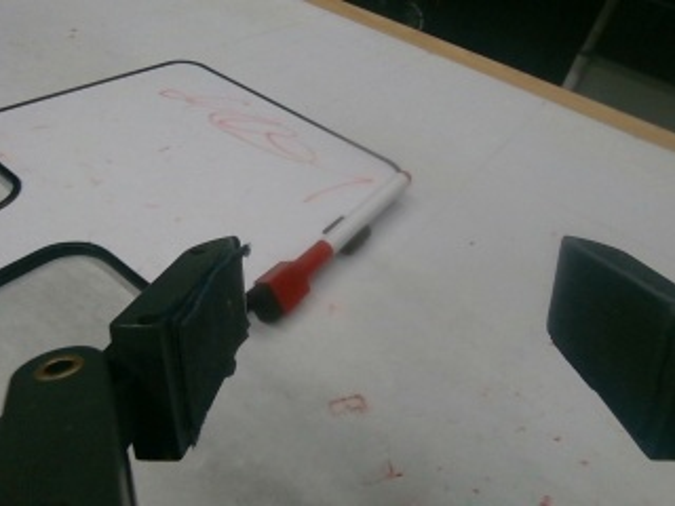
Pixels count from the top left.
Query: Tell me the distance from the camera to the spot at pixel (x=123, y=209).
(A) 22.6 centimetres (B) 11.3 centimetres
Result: (A) 22.6 centimetres
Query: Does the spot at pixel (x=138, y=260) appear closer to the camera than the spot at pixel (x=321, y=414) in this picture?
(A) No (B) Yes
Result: (A) No
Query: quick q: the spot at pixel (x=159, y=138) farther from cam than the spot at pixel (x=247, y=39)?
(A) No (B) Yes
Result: (A) No
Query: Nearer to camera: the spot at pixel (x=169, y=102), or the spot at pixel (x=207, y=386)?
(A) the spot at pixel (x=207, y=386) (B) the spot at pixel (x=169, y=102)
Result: (A) the spot at pixel (x=207, y=386)
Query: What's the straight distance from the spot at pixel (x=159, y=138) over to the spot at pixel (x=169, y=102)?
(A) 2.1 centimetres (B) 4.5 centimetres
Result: (B) 4.5 centimetres
